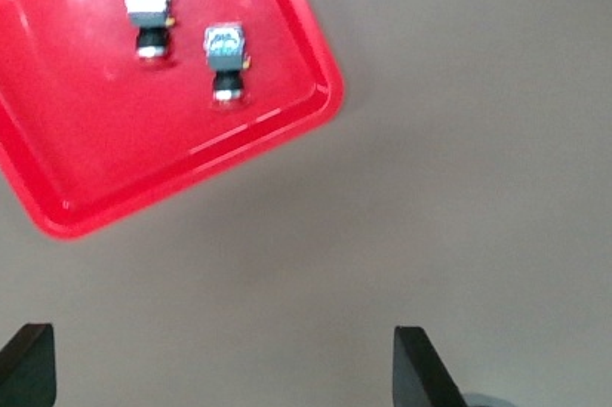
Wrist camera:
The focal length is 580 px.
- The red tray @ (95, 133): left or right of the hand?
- Hmm, left.
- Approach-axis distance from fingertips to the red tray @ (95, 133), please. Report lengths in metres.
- 0.409m from the fingertips.
